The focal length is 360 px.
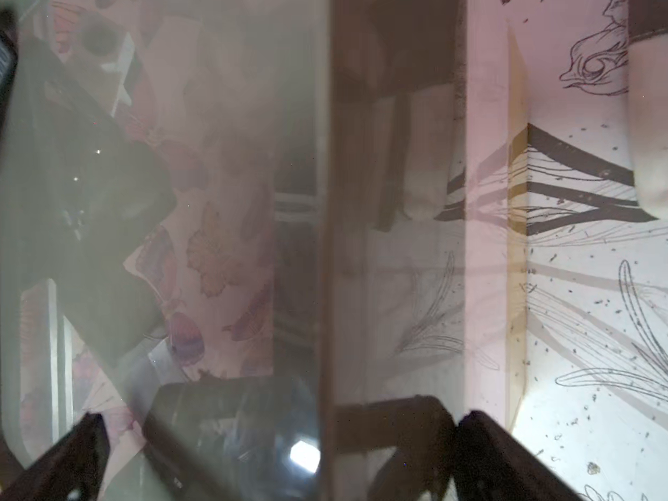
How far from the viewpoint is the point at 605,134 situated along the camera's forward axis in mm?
219

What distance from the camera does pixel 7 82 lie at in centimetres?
12.5

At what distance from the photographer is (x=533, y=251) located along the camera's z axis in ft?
0.78

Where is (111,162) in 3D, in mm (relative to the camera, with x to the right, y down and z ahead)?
(-65, -24, 97)

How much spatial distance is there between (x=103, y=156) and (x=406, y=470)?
4.32 inches

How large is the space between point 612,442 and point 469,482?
0.551 feet

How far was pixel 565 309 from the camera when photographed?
230 mm

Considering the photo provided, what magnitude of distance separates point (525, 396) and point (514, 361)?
2.6 centimetres

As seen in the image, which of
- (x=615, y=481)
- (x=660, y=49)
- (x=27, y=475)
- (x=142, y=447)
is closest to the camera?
(x=27, y=475)

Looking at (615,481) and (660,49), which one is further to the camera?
(615,481)

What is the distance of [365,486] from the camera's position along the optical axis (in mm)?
72

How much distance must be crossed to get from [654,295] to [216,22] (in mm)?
242

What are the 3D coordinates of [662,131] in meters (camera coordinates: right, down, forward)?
(0.158, -0.055, 0.200)

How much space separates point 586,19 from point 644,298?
0.15m

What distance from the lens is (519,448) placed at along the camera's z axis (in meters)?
0.09

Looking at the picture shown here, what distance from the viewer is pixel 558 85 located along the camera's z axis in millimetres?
228

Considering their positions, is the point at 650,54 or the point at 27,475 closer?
the point at 27,475

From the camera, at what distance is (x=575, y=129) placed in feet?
0.74

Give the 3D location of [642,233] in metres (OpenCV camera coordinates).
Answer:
(0.157, -0.009, 0.213)

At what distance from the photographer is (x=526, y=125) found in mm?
237

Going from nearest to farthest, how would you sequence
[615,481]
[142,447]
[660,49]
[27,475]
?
[27,475] < [142,447] < [660,49] < [615,481]

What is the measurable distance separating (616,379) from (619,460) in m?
0.04

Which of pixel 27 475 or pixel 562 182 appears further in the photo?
pixel 562 182
